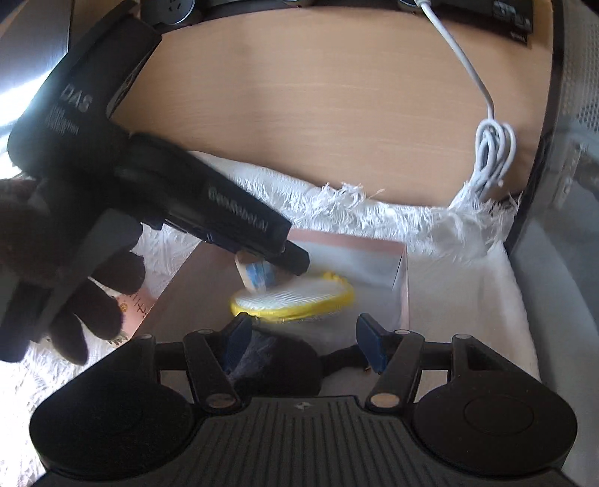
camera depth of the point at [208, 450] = 4cm
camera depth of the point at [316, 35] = 25cm
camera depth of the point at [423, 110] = 27cm
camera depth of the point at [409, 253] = 31cm
